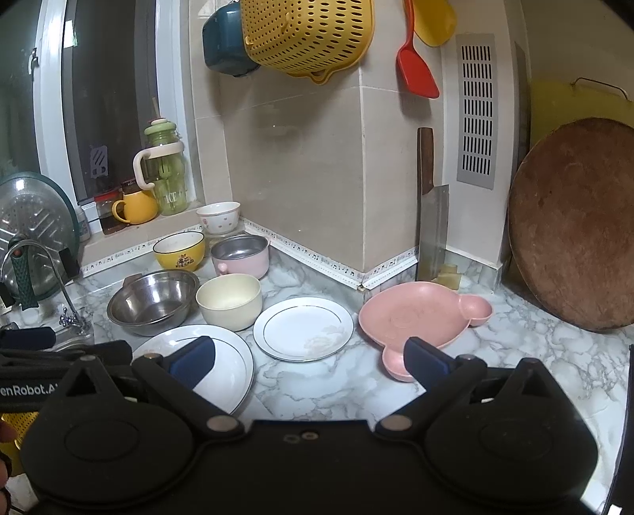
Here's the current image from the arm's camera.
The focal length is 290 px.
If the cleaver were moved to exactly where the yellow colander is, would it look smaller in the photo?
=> no
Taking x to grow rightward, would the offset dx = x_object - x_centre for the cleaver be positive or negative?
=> positive
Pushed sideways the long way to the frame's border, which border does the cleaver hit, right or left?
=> left
